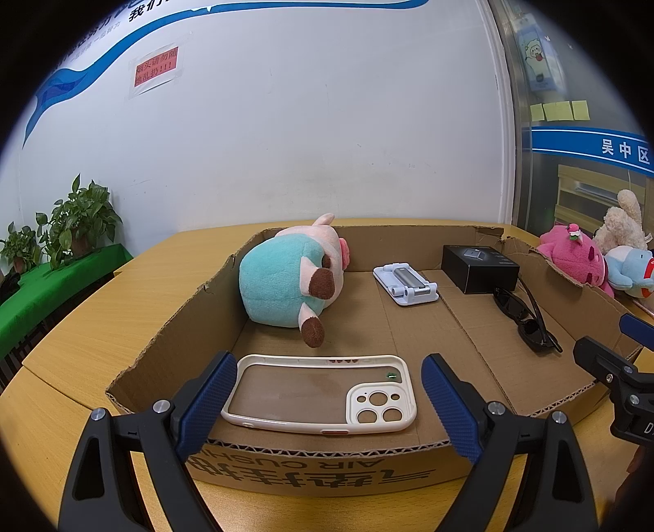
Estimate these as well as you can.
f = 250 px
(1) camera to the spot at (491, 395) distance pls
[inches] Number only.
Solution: 6.6
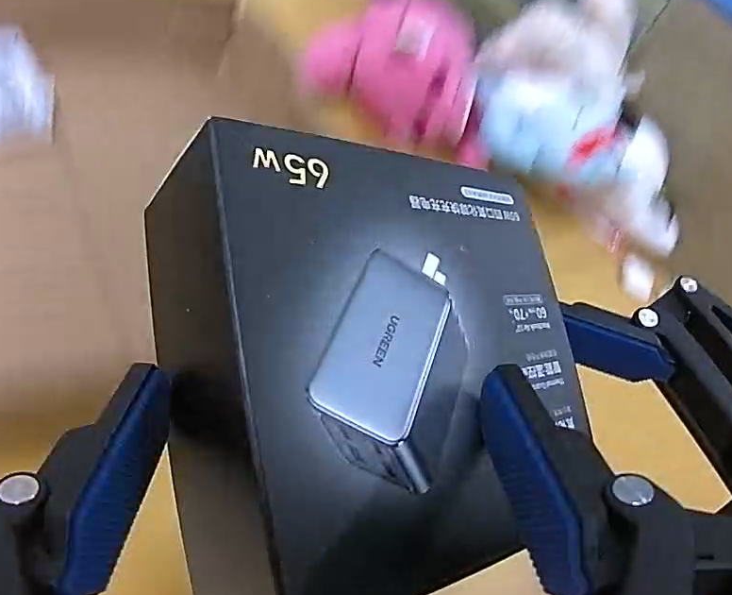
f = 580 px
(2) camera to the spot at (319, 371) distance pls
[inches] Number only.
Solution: 4.2
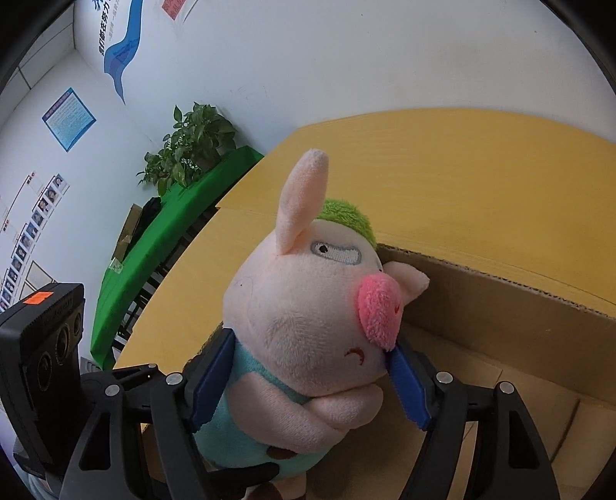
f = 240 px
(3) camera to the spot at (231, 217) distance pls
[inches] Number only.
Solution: 18.9
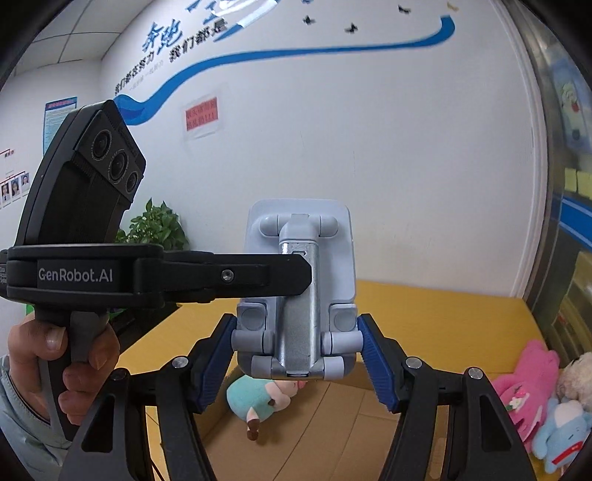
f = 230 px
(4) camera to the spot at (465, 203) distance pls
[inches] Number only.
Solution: 23.1
